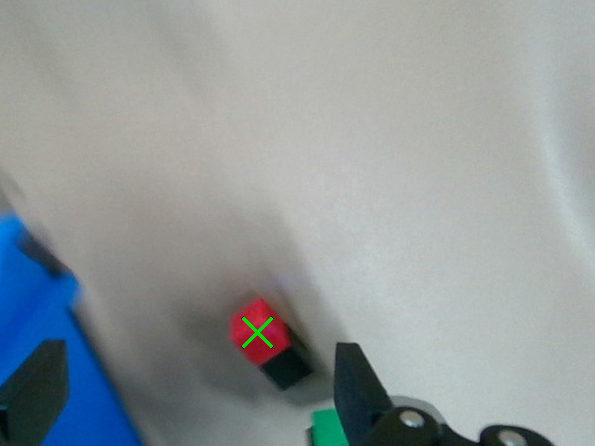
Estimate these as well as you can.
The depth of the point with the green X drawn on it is 14.0 in.
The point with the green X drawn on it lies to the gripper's right.
